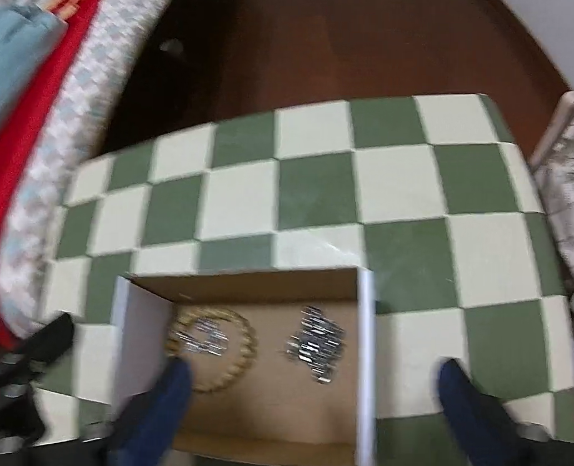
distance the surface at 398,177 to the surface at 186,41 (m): 1.393
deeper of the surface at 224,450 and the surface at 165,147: surface at 165,147
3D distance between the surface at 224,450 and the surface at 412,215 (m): 0.232
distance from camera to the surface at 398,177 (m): 0.294
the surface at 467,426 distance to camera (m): 0.065
